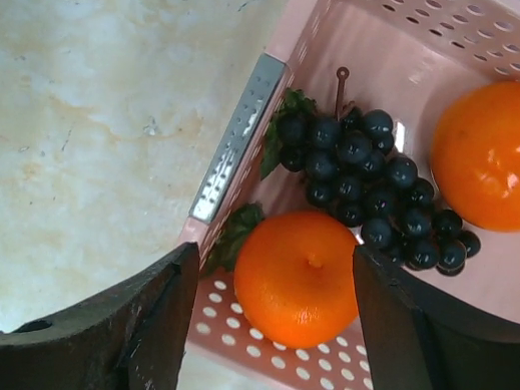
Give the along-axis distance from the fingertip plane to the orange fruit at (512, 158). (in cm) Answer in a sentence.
The remaining forward travel before the fingers are even with the orange fruit at (512, 158) is 6.2 cm.
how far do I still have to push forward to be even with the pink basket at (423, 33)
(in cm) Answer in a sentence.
Counting only the direction the gripper points, the pink basket at (423, 33) is ahead of the jaw tips by 13.6 cm.
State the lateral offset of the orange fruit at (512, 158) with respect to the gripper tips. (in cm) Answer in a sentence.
Measured left/right from the fingertips, the orange fruit at (512, 158) sits 12.1 cm right.
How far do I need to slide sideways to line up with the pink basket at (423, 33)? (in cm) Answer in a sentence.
Measured sideways from the fingers, the position of the pink basket at (423, 33) is 8.4 cm right.
